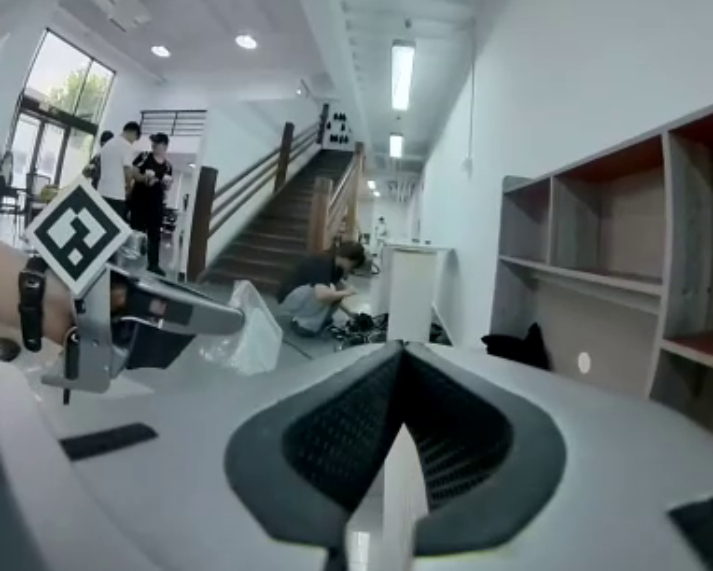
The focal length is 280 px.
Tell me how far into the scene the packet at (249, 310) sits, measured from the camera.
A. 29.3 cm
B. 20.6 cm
A
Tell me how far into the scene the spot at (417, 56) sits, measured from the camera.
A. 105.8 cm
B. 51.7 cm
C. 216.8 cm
C
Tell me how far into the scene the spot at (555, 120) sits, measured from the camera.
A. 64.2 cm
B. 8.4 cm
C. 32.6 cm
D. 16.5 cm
A
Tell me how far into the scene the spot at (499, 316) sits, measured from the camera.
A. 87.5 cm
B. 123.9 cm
A
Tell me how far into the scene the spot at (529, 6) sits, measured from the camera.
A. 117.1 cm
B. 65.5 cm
B
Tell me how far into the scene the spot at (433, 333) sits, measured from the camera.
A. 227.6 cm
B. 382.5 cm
A
